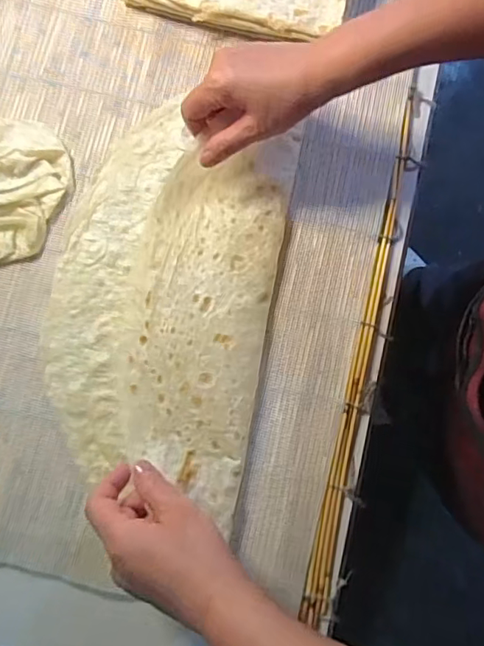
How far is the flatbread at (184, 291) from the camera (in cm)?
48.1
